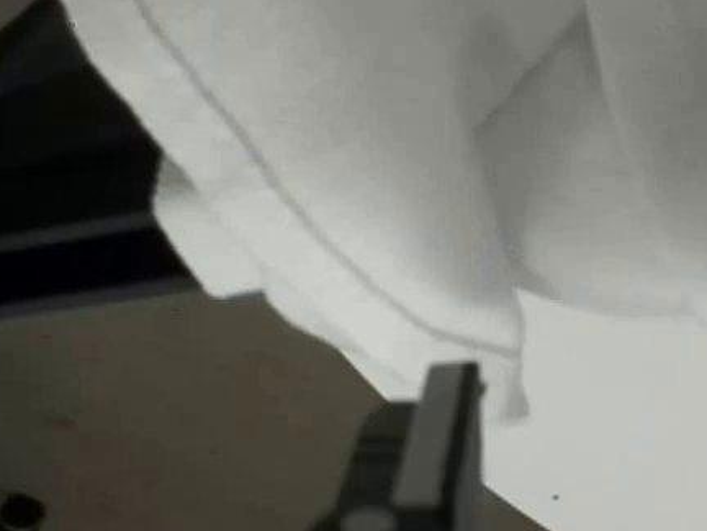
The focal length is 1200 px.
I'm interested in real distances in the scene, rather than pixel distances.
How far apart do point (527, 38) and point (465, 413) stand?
57 mm

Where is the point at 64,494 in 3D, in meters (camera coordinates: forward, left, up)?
(1.938, 0.427, -0.347)

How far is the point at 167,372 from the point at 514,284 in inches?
60.93

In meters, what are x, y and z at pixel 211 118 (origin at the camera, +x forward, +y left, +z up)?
(0.177, 0.019, 0.021)

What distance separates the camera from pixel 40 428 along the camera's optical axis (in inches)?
73.19

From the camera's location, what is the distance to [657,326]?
20.68 inches

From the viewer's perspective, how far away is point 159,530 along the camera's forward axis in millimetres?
1942

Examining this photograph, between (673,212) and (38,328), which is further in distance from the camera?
(38,328)

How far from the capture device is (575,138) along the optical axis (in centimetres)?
16.9

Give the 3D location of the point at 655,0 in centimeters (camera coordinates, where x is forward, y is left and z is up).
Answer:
(16.2, -4.2, 3.7)

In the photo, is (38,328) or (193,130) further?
(38,328)

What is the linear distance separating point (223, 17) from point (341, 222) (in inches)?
1.29

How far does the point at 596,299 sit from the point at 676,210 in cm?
2.4

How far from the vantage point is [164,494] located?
1880 millimetres

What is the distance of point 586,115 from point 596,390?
1.342 feet

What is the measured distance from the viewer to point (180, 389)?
171.9 cm

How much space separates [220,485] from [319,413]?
25.0cm

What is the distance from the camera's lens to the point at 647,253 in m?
0.170

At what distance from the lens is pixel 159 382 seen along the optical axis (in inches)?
67.78

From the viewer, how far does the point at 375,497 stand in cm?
12.5
